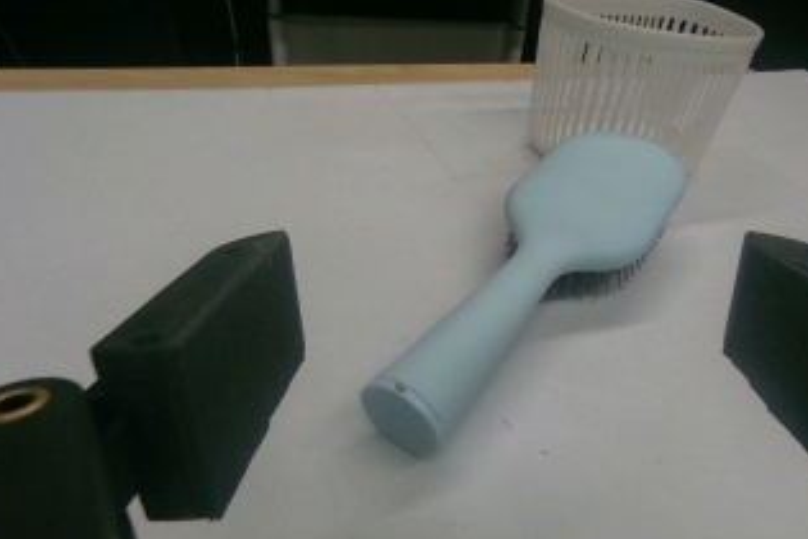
Prompt: Which way could the handle slide in the image and risk hitting the light blue hairbrush, left or right?
Response: Right.

Prompt: If a depth cutoff kept only the closer of the handle and the light blue hairbrush, would the handle be kept?
Response: Yes.

Prompt: If the photo were cut along a vertical line running between the light blue hairbrush and the handle, which piece would hold the handle, the left or right one?
Response: Left.

Prompt: Plotting raw top-origin pixel (x, y) centers on a standard y-up chart, which point sits nearer the chart's top, the light blue hairbrush or the handle?
Response: The handle.

Prompt: Between the basket at pixel (645, 55) and the image centre, which has the larger pixel x-coordinate, the object or the centre?
Response: The object.

